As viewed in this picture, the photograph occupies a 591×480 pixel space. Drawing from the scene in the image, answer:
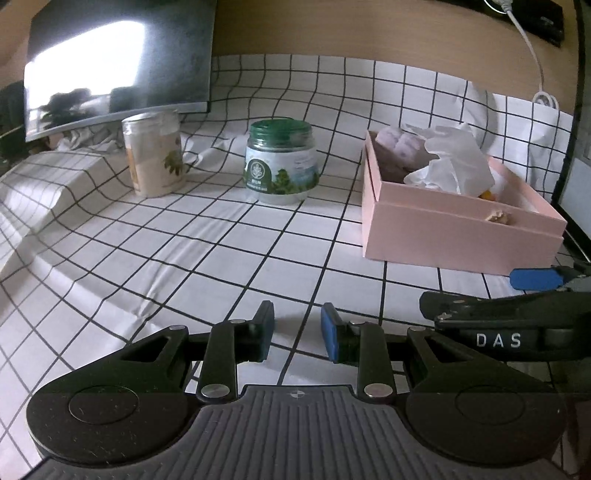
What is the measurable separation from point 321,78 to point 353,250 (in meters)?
0.320

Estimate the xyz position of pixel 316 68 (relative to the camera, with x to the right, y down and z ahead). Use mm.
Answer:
(30, -288, 384)

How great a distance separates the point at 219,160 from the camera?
384 mm

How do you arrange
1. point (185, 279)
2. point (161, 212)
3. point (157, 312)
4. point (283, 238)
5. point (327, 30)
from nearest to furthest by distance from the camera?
1. point (157, 312)
2. point (185, 279)
3. point (283, 238)
4. point (161, 212)
5. point (327, 30)

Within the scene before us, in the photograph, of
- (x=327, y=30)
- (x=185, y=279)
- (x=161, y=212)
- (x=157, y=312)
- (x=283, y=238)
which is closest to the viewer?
(x=157, y=312)

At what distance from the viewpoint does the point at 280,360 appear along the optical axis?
0.145 m

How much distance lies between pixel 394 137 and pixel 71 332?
0.360 metres

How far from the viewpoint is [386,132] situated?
0.291m

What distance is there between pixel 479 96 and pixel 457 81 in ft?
0.135

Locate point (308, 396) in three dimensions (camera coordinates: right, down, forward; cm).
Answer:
(0.2, 3.6, 5.8)

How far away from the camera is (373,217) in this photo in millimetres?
198

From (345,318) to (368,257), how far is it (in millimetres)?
66

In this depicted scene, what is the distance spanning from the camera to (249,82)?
42.2 cm

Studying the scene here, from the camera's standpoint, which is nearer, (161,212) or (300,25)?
(161,212)

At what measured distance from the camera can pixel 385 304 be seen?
0.596 ft

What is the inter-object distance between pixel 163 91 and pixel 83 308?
12.86 inches

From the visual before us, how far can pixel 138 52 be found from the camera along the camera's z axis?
30.3 centimetres

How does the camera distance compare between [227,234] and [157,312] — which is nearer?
[157,312]

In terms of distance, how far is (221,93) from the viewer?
41.9cm

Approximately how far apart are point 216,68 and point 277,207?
0.348 meters

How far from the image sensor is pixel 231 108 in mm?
411

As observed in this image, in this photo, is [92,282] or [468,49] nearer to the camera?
[92,282]

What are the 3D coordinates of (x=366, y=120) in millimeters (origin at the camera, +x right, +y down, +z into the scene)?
(103, -187, 378)
